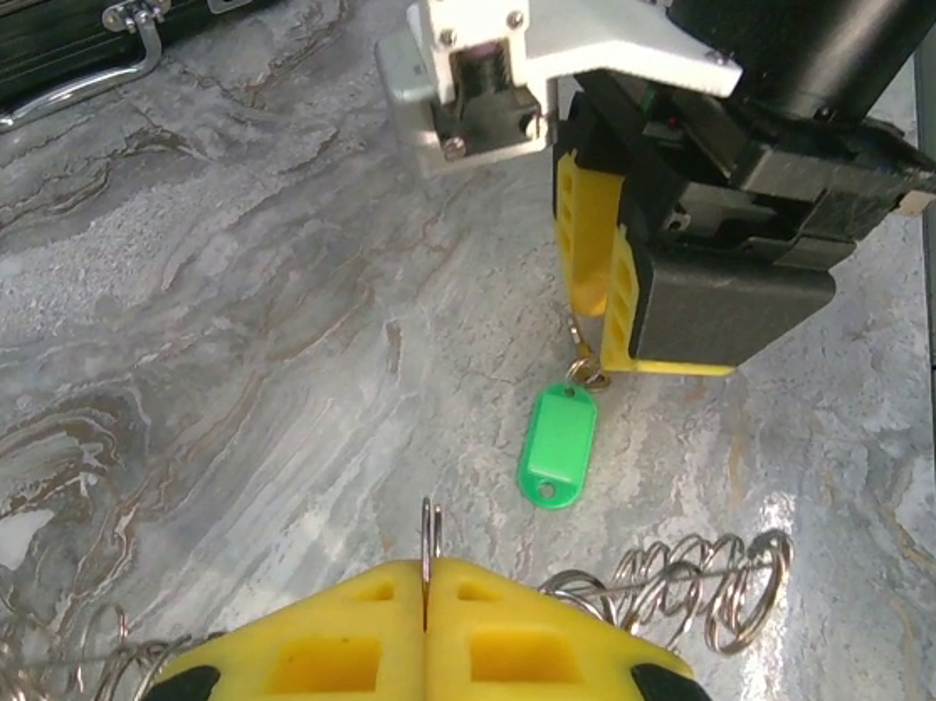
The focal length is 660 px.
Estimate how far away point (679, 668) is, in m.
0.063
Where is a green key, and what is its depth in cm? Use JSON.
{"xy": [562, 432], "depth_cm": 22.8}
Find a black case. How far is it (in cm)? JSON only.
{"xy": [21, 9], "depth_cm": 30.8}
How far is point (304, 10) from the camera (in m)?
0.388
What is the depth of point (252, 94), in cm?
34.7
